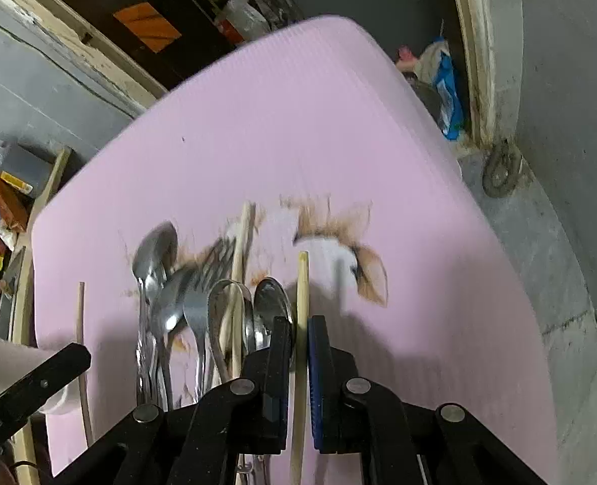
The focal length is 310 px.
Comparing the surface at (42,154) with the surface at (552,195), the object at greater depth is the surface at (552,195).
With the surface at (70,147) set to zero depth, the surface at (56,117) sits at -8.3 cm.
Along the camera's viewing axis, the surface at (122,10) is 83.8 cm out.
